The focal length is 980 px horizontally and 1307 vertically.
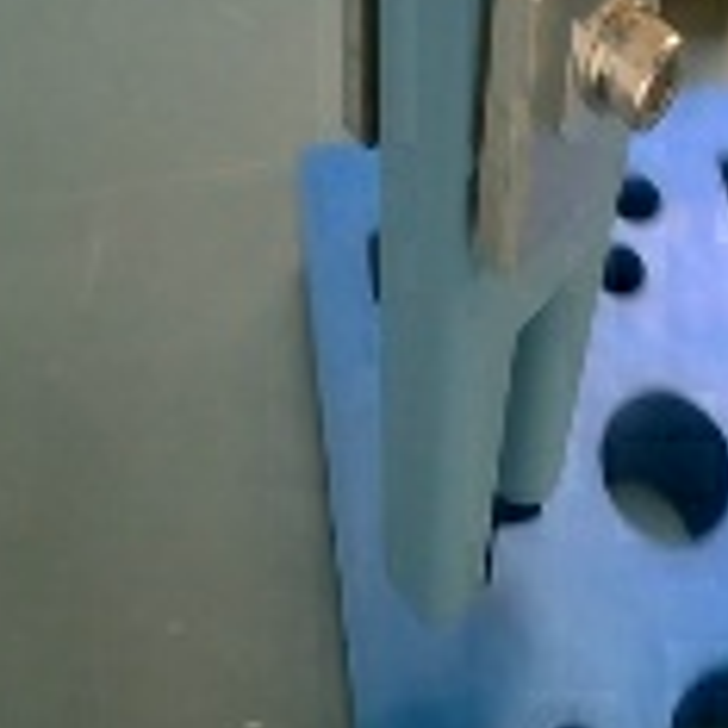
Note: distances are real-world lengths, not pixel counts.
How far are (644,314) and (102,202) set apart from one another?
23.0 cm

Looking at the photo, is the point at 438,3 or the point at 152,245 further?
the point at 152,245

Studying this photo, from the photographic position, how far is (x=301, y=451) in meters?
0.369

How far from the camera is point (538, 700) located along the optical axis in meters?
0.278

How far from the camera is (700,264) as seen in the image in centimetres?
34.0

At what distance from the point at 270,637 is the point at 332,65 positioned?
0.209 metres

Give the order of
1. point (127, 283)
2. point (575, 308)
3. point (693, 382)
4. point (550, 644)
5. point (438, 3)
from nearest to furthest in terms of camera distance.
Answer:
point (438, 3), point (575, 308), point (550, 644), point (693, 382), point (127, 283)

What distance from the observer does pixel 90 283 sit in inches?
15.88

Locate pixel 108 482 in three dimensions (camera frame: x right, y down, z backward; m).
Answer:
(-0.094, 0.033, -0.365)

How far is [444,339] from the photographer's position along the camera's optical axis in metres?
0.161

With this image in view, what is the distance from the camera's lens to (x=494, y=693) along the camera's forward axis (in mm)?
279

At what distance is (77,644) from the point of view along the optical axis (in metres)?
0.340

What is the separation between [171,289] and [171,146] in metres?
0.059

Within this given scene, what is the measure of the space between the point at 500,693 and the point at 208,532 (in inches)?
4.95

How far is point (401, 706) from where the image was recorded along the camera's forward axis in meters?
0.278

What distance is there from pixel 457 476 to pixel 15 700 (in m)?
0.212

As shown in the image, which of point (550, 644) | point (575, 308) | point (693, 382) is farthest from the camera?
point (693, 382)

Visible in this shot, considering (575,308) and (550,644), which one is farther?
(550,644)

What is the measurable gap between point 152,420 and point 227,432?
0.096ft

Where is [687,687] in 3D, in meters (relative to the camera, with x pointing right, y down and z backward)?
(0.093, 0.070, -0.278)

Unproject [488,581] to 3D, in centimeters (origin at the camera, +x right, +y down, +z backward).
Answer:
(3.8, 4.9, -29.5)

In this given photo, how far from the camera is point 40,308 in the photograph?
0.399 metres
